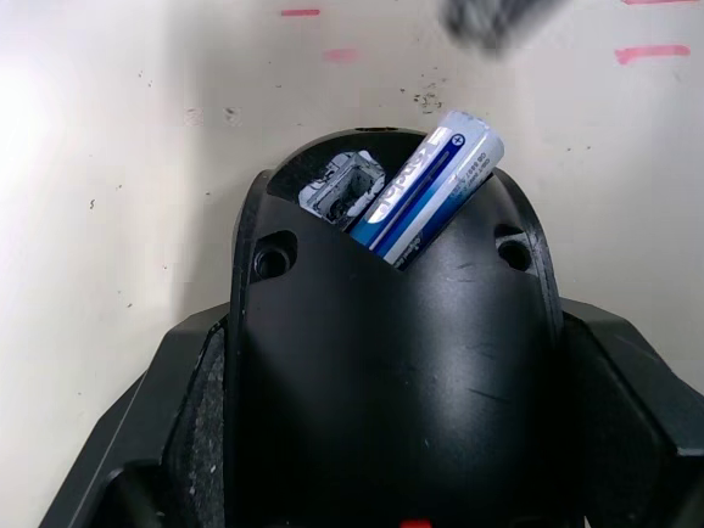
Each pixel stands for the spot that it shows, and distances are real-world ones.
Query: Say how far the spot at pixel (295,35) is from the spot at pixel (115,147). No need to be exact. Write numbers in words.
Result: sixty millimetres
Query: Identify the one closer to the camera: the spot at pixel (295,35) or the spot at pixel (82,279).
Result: the spot at pixel (82,279)
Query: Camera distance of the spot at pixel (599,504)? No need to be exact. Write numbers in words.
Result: seventy millimetres
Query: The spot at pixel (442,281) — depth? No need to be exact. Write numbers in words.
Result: eighty-two millimetres
